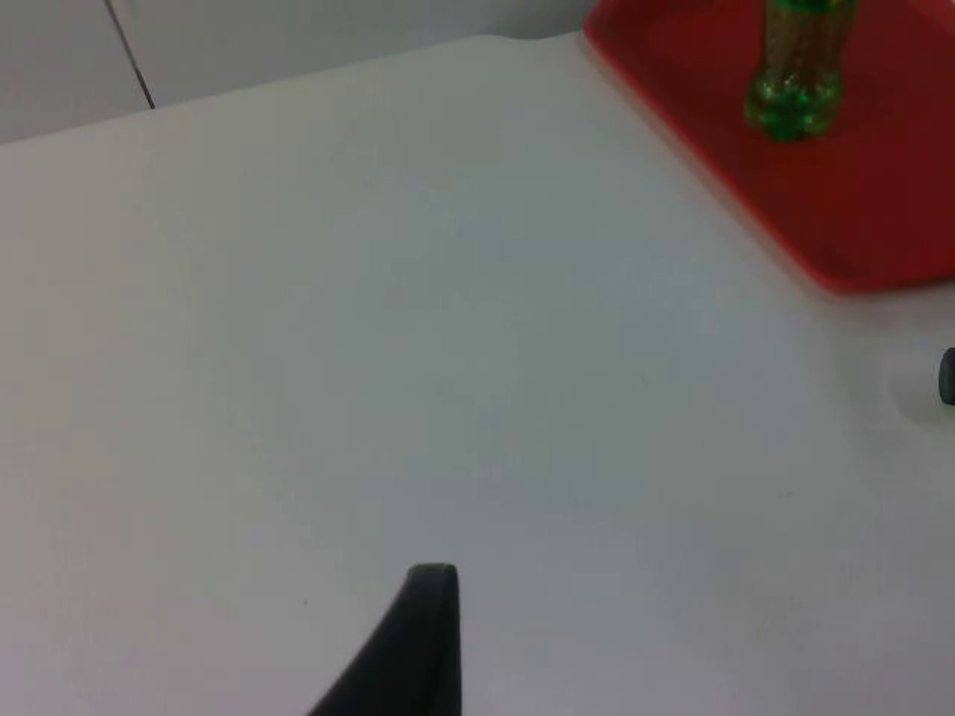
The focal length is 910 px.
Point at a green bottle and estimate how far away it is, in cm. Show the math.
Pixel: (794, 97)
Endpoints: (761, 62), (841, 74)
Size in the image = √((841 - 761)² + (74 - 62)²) = 81 px
Real size ≈ 5.1 cm
Depth = focal length · real size / size in the image = 910 · 5.1 / 81 = 57.3 cm
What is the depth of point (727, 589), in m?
0.422
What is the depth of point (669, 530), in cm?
44.4
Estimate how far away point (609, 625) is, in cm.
41.6
